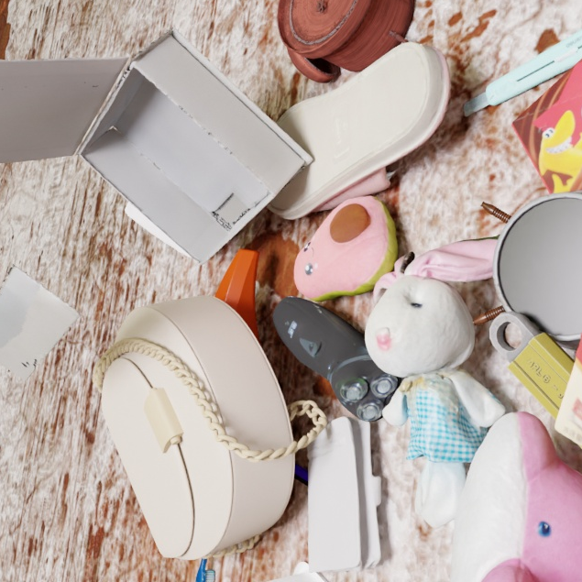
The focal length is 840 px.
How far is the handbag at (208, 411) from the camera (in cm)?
72.8
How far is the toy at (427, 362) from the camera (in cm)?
57.9
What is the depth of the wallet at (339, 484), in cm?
66.6
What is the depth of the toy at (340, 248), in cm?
70.7
